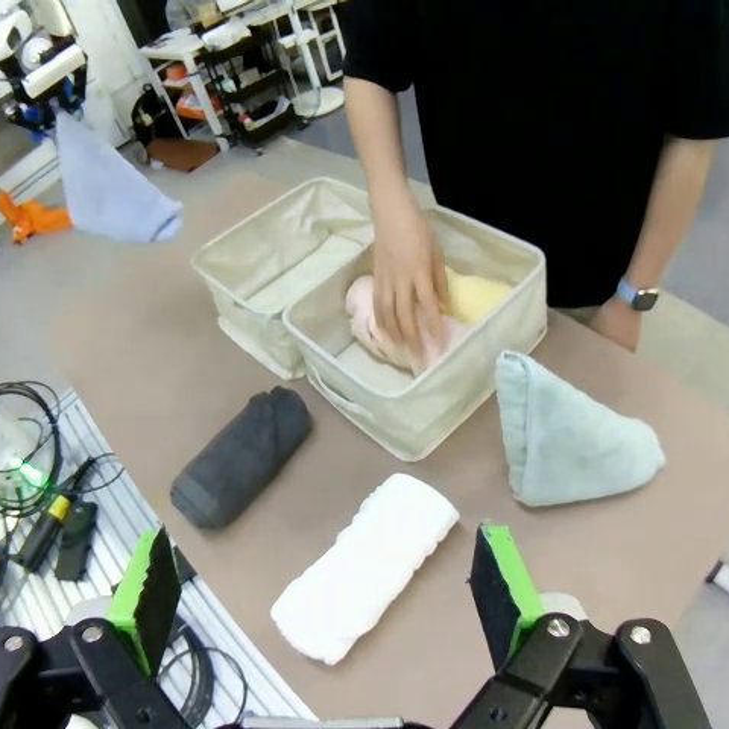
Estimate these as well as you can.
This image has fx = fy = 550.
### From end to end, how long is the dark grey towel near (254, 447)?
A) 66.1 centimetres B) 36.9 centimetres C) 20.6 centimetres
C) 20.6 centimetres

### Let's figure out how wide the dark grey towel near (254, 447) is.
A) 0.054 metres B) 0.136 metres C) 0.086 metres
C) 0.086 metres

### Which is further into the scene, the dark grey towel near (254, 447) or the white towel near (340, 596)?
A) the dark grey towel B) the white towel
A) the dark grey towel

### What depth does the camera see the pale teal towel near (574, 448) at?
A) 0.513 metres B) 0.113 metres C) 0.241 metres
A) 0.513 metres

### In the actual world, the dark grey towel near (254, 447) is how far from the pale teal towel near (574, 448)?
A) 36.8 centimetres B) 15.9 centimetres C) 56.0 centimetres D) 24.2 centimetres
A) 36.8 centimetres

